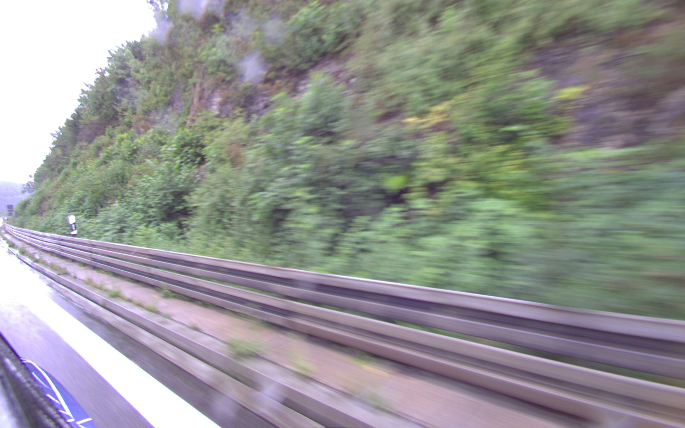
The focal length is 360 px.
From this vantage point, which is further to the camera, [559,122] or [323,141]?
[323,141]

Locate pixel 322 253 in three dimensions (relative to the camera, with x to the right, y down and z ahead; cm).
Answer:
(-24, 65, 590)

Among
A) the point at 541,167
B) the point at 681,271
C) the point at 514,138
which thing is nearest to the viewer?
the point at 681,271

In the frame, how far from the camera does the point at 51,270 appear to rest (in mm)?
9809

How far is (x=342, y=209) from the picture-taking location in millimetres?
6353

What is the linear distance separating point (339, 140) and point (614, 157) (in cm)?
450

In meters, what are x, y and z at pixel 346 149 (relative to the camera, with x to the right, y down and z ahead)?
(0.18, -1.10, 6.39)

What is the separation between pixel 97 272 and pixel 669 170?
36.3ft

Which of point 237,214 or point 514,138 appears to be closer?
point 514,138

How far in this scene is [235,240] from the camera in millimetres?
7960

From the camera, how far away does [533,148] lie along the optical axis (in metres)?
5.71

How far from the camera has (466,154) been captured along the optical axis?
580 cm

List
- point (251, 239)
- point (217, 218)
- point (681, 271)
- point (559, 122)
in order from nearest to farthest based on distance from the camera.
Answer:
1. point (681, 271)
2. point (559, 122)
3. point (251, 239)
4. point (217, 218)

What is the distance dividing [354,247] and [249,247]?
3419 mm

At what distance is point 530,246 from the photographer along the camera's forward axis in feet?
14.7

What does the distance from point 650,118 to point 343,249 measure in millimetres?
4658

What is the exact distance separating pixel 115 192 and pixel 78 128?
43157 mm

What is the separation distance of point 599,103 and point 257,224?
6.43 meters

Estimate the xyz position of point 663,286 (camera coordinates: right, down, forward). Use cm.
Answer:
(185, 41, 202)

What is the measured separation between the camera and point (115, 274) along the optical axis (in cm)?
831

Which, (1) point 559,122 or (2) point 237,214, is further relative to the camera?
(2) point 237,214

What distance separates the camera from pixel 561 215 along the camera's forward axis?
4.59 metres

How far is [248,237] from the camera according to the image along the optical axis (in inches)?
311
